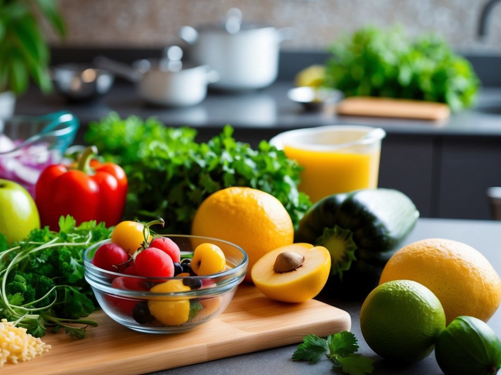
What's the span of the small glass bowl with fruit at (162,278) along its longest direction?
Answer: 0.133 m
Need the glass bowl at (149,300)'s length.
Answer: 0.125 m
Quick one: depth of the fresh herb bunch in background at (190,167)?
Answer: 1.222 m
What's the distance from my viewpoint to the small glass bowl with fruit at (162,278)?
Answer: 0.981 m
